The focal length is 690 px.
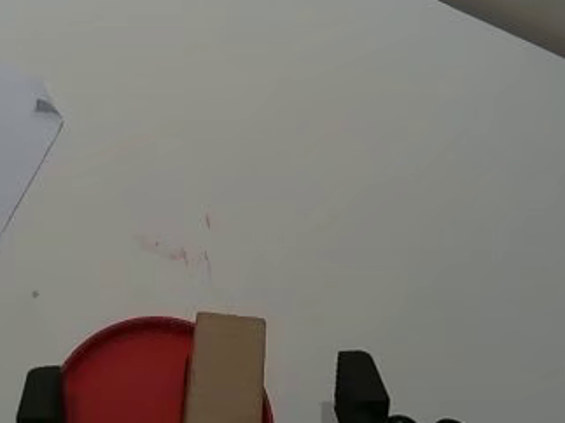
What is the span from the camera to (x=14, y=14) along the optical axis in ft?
0.857

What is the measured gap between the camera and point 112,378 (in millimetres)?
189

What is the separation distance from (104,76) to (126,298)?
0.092 meters

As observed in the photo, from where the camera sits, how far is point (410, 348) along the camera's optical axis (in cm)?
23.5

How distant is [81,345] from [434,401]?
0.370 ft

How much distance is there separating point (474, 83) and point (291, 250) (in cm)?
12.1

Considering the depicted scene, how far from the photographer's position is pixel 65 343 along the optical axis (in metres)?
0.203

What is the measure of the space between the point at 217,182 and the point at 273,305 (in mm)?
50

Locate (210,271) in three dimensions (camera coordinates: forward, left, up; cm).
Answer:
(23.1, 2.5, -2.0)

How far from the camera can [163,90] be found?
0.262 m

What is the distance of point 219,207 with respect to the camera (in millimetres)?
245

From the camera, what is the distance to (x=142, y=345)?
0.197 meters

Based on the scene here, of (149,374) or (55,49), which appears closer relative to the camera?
(149,374)

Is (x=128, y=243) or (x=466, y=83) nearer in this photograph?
(x=128, y=243)

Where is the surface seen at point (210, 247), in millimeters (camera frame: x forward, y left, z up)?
(236, 25, -12)

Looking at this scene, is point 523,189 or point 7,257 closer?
point 7,257

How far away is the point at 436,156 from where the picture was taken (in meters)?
0.280
